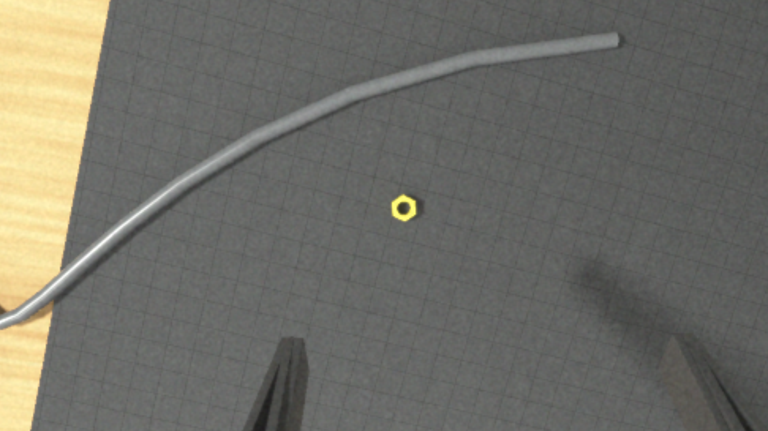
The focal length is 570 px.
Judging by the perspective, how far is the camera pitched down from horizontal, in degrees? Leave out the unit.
85
